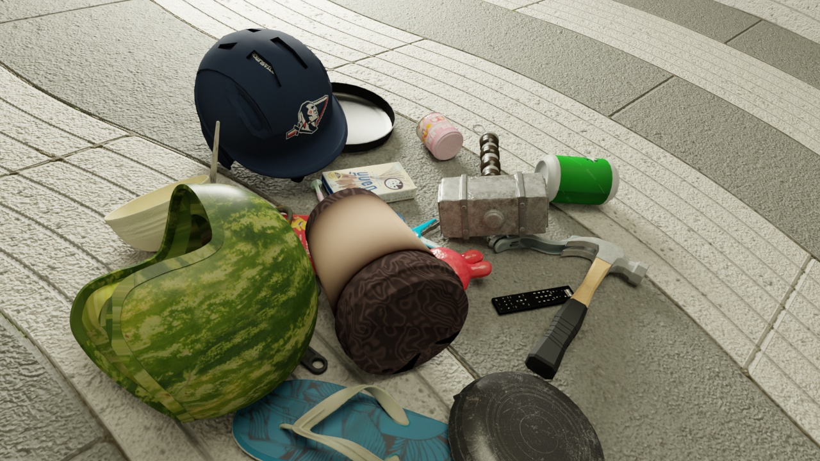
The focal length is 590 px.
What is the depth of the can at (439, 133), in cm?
114.6
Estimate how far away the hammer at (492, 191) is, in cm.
106.2
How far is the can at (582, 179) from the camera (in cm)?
109.5
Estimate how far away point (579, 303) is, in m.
0.864
